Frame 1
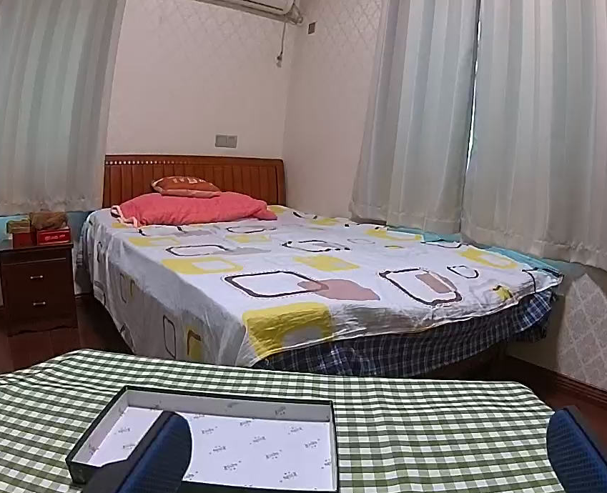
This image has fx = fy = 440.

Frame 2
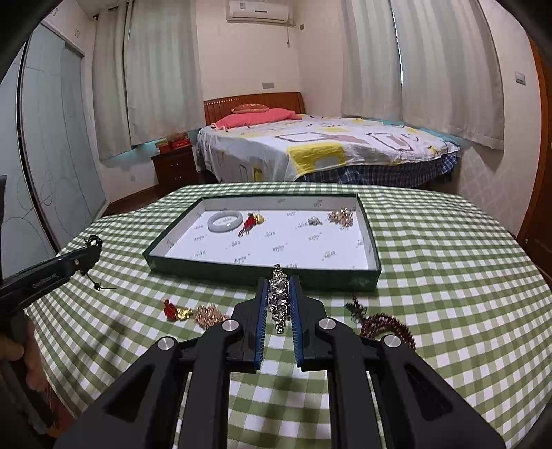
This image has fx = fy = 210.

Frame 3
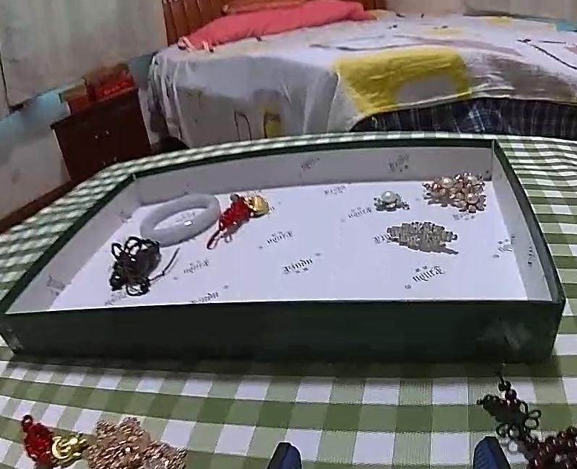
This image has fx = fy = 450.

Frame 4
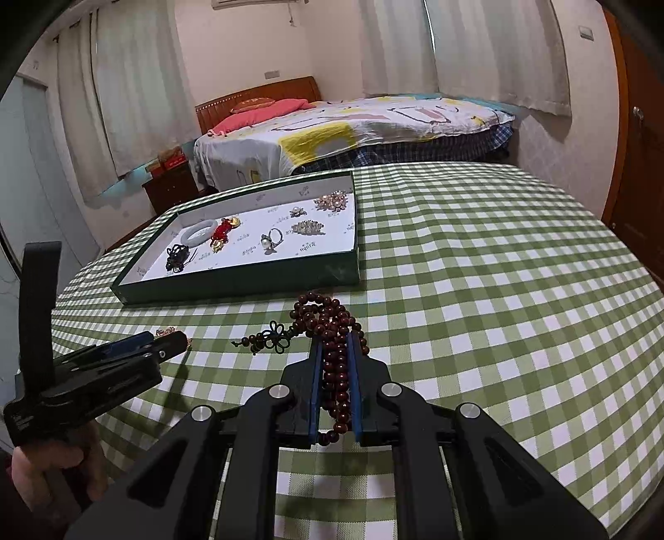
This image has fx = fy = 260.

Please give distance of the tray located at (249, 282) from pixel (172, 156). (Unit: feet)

7.4

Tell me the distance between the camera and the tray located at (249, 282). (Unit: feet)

0.7

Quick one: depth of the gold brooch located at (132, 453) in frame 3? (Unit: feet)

0.5

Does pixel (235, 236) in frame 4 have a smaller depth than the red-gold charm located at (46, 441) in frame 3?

no

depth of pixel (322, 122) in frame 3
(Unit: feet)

2.0

